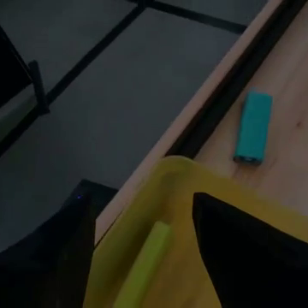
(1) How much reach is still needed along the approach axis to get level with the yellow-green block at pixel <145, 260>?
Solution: Roughly 7.6 cm ahead of the tips.
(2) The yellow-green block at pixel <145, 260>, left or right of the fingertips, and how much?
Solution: For the yellow-green block at pixel <145, 260>: 1.0 cm right.
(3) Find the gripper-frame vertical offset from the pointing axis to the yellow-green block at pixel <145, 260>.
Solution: Around 9.2 cm down, I think.
